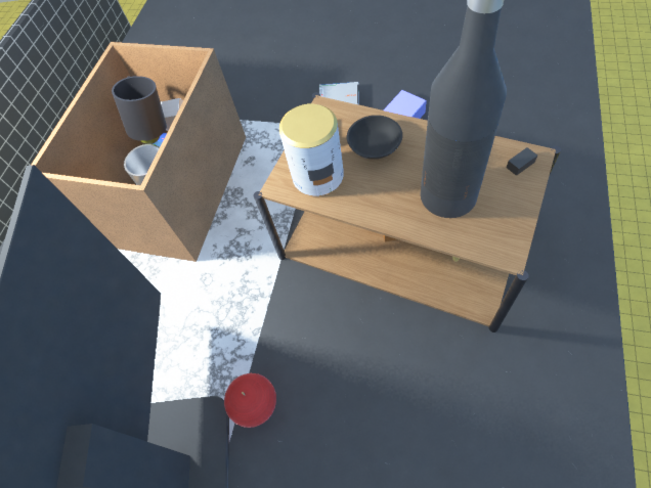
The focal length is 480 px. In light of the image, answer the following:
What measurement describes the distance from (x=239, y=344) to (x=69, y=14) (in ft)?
3.27

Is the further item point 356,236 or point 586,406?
point 356,236

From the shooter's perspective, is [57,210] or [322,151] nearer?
[57,210]

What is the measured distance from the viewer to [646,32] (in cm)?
232.4

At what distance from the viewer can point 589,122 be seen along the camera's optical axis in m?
0.93

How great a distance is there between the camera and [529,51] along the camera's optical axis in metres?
1.04

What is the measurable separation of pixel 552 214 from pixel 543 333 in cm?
22.2

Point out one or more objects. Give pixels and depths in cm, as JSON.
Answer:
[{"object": "can", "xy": [312, 148], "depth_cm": 59.2}, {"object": "bowl", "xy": [375, 136], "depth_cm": 72.0}, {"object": "bottle", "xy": [464, 115], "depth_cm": 48.0}, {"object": "mug", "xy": [141, 112], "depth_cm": 78.9}]

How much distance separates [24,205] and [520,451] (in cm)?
67.1

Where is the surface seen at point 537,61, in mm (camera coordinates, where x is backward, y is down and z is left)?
(-1026, -387, -451)

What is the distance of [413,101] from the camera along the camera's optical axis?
961 mm

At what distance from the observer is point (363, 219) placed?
65.5cm

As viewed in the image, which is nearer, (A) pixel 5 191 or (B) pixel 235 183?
(B) pixel 235 183

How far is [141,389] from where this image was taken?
0.63 m

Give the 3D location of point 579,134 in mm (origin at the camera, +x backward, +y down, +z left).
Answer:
(-919, -209, -484)

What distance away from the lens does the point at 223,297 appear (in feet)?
2.73

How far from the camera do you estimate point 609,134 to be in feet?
6.72

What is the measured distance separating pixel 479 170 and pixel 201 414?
52.8cm
